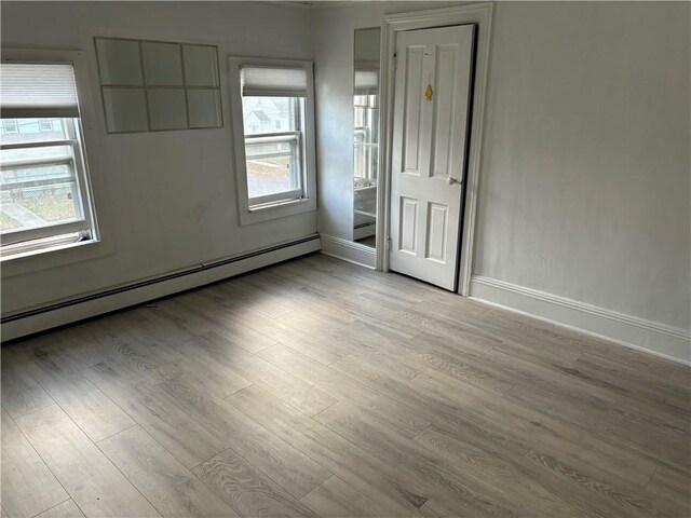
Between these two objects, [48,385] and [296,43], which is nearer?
[48,385]

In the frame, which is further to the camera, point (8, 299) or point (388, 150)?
point (388, 150)

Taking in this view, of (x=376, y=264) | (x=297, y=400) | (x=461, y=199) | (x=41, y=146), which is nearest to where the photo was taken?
(x=297, y=400)

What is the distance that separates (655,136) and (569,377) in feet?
4.95

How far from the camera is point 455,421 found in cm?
253

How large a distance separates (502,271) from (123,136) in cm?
299

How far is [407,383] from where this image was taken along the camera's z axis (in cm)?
286

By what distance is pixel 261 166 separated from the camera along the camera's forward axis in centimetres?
457

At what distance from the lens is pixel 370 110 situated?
4.35 metres

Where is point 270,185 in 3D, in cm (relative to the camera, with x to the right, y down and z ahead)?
(-72, -70, 469)

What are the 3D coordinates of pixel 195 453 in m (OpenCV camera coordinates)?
(-0.70, 0.91, 2.30)

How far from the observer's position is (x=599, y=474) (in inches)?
86.1

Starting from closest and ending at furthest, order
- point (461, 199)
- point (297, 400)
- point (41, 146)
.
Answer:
point (297, 400), point (41, 146), point (461, 199)

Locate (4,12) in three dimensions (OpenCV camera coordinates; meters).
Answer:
(-2.01, -1.46, 2.91)

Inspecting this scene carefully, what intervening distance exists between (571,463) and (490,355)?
97 cm

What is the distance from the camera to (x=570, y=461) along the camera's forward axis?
226 cm

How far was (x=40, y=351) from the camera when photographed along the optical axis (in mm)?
3207

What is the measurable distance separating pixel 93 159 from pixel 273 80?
67.2 inches

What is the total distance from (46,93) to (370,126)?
2.48m

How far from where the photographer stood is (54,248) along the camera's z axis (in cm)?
337

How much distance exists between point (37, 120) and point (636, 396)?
4.01m

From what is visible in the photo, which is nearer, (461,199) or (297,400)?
(297,400)

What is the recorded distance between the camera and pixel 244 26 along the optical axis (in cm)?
406
